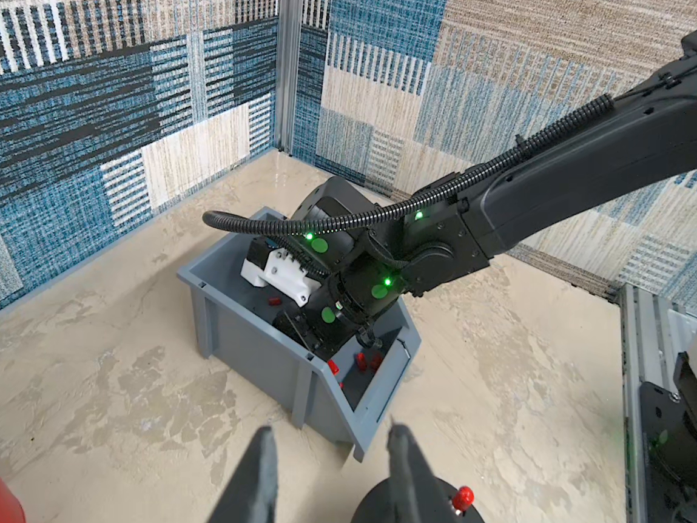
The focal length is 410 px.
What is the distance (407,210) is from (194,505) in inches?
12.56

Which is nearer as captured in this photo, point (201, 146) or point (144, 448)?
point (144, 448)

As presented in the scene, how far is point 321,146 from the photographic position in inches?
35.26

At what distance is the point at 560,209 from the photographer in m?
0.310

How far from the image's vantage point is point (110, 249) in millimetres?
607

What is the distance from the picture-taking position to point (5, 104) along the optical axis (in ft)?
1.404

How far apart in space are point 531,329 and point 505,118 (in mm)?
323

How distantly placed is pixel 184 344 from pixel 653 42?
28.09 inches

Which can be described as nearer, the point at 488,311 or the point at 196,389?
the point at 196,389

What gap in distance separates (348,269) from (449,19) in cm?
47.4

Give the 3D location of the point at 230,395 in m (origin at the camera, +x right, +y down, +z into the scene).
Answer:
(-0.135, 0.139, 0.476)

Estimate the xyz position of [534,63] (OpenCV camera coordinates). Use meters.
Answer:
(0.285, -0.288, 0.610)

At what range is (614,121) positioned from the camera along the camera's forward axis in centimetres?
28.1

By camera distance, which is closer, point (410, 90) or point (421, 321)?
point (421, 321)

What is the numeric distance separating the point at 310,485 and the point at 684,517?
14.82 inches

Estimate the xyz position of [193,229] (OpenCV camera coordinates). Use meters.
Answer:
(-0.253, -0.051, 0.652)

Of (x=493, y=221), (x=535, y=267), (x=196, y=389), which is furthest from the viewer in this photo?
(x=535, y=267)

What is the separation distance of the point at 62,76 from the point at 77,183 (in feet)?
0.449

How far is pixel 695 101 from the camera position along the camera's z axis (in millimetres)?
253

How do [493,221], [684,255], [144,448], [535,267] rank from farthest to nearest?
[535,267]
[684,255]
[144,448]
[493,221]

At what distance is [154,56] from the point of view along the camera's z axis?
1.845 ft

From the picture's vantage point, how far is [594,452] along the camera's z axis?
0.499m

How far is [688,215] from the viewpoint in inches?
24.55
